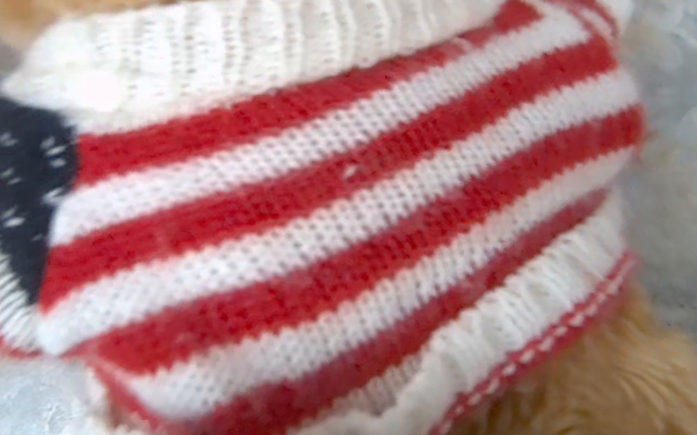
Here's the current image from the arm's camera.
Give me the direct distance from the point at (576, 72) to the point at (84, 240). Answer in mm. About 103 mm
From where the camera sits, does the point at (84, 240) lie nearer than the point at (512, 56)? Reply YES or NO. YES
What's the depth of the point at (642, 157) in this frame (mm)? About 196 mm
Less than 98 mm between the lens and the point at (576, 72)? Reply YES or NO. NO
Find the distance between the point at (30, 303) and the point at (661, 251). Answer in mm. About 166 mm
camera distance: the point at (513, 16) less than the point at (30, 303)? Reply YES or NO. NO
